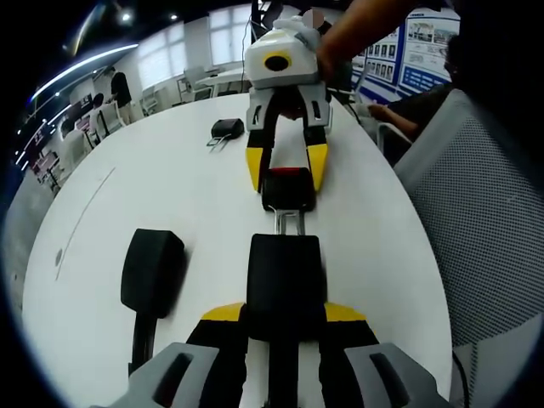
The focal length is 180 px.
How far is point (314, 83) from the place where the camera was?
6.39 inches

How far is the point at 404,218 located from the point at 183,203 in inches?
10.04

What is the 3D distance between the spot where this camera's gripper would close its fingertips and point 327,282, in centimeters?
3.9

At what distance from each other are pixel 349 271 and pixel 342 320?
2.41 inches

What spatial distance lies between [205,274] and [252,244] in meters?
0.058

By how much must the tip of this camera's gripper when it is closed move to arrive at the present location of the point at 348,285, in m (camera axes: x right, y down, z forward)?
(0.051, -0.004, 0.014)

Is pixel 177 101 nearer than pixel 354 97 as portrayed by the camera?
No

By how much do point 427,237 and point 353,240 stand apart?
0.098 meters

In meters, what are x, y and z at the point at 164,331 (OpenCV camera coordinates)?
(-0.095, 0.094, 0.102)

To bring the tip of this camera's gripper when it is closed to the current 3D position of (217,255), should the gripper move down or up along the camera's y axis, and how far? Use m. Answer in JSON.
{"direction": "up", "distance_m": 0.025}

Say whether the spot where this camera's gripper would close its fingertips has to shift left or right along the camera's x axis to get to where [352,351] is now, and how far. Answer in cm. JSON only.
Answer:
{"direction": "right", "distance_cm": 2.6}

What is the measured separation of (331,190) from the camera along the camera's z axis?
0.195 metres

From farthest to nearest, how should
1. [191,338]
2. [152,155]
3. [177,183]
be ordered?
[152,155]
[177,183]
[191,338]

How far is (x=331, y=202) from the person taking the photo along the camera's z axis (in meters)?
0.184

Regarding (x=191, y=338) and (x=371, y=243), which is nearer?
(x=191, y=338)

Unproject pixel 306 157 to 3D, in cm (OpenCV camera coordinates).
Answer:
(3.7, -8.3, 23.8)

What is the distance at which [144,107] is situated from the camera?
2.151 meters

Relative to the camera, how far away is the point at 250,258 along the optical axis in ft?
0.369

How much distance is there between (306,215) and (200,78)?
7.782 feet

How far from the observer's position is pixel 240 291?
0.422ft

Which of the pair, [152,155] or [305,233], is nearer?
[305,233]

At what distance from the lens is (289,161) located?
0.232 m

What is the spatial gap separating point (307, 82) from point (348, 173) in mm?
125

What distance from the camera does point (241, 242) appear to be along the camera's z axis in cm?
15.7

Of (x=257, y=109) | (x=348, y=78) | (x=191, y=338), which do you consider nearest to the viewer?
(x=191, y=338)

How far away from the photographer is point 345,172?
0.218 meters

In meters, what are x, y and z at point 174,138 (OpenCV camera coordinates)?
(-0.227, -0.169, 0.314)
